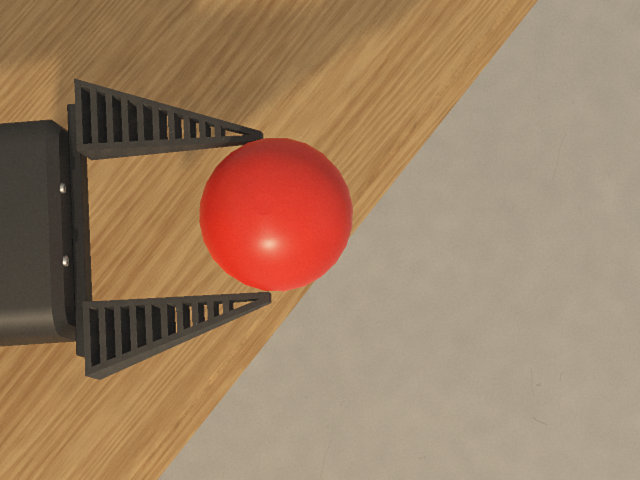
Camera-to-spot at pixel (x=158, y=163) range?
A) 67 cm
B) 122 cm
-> B
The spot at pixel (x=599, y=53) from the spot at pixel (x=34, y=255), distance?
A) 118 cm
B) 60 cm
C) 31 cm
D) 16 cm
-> A
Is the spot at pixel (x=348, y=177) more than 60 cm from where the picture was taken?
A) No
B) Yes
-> B
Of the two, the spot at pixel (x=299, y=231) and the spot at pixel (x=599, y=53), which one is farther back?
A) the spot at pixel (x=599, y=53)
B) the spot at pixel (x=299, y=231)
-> A
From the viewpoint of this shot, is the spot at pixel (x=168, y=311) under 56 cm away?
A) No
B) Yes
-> A
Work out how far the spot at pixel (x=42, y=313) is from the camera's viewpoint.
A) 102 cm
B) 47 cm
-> A
